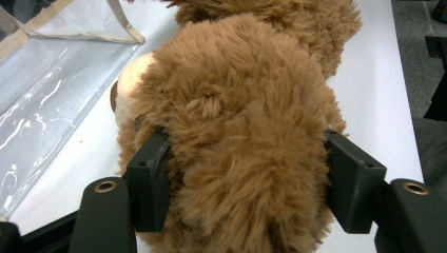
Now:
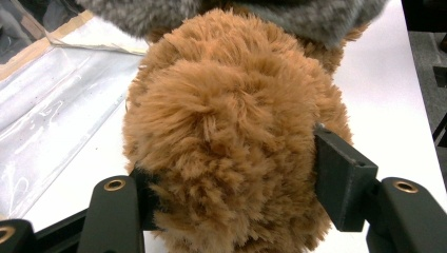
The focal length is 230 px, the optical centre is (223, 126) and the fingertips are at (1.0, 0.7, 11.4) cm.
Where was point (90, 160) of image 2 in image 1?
[76, 153]
